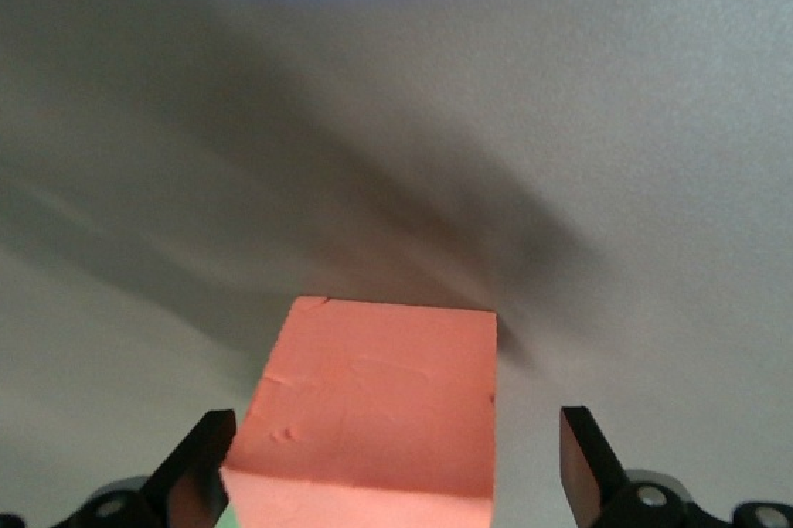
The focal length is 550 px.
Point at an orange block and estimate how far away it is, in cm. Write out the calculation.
Pixel: (363, 453)
Edges: (243, 424), (494, 428)
Apparent span = √((494 − 243)² + (428 − 424)²) = 251 px
Real span ≈ 5.7 cm
Distance = focal length × real span ÷ apparent span = 550 × 5.7 ÷ 251 = 12.5 cm
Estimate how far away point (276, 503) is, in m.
0.117
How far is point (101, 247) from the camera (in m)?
0.161
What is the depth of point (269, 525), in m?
0.123
